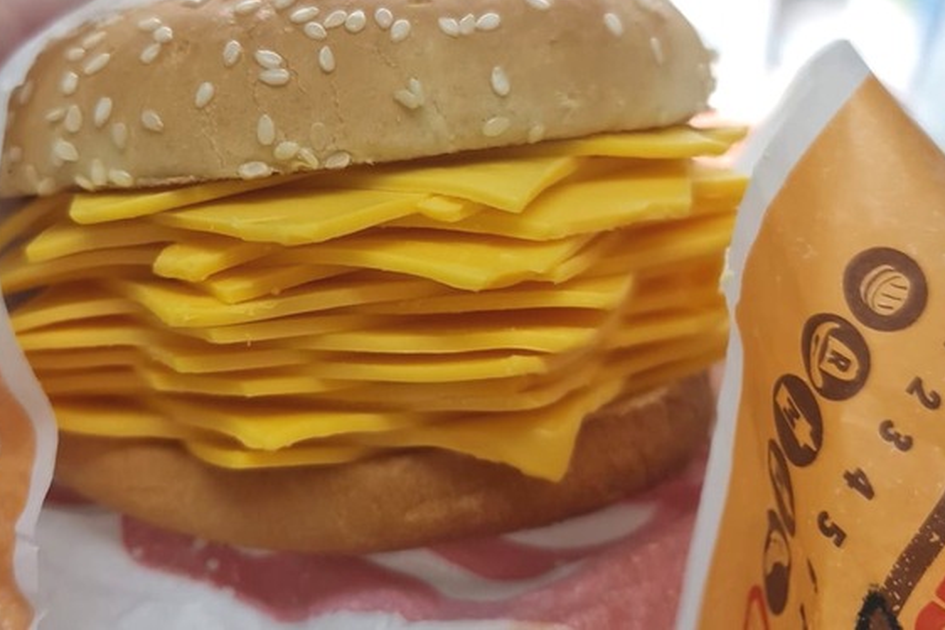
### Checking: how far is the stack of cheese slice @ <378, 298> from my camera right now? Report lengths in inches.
Approximately 9 inches.

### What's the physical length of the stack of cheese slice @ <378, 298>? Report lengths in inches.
Approximately 4 inches.

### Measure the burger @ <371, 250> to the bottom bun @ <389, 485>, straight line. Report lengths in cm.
Approximately 4 centimeters.

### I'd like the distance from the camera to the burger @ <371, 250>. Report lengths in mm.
Approximately 231 millimeters.

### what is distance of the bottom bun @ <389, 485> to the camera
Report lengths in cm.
Approximately 24 centimeters.

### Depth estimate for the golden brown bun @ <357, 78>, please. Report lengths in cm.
Approximately 23 centimeters.

